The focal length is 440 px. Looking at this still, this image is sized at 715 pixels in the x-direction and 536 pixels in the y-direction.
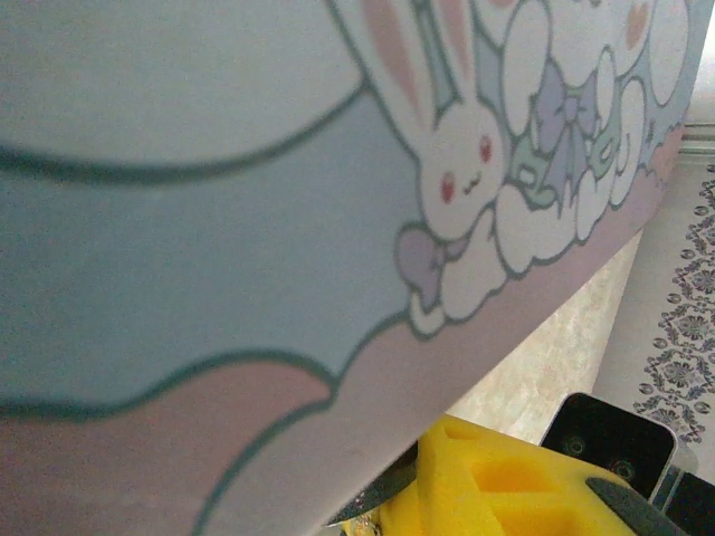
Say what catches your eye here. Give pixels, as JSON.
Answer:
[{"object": "tin", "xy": [223, 225]}]

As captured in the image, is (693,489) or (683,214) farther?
(683,214)

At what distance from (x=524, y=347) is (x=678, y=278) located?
0.401 metres

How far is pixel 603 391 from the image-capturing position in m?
0.564

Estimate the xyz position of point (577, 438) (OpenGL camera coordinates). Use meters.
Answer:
(0.090, -0.066, -0.172)

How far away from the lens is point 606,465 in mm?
162

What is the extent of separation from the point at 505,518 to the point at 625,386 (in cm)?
60.2

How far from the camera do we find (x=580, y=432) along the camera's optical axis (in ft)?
0.566

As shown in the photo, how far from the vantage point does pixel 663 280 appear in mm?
561

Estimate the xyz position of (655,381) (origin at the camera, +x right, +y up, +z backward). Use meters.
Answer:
(0.376, -0.135, -0.535)

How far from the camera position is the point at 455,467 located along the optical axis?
67mm

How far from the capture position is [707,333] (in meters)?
0.520

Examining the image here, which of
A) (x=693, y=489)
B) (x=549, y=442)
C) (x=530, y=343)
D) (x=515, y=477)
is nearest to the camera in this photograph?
(x=515, y=477)

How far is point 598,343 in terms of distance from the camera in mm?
473

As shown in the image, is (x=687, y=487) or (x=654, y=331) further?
(x=654, y=331)

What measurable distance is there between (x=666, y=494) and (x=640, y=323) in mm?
489

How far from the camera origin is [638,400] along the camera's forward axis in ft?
1.770

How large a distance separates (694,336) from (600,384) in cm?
12.1
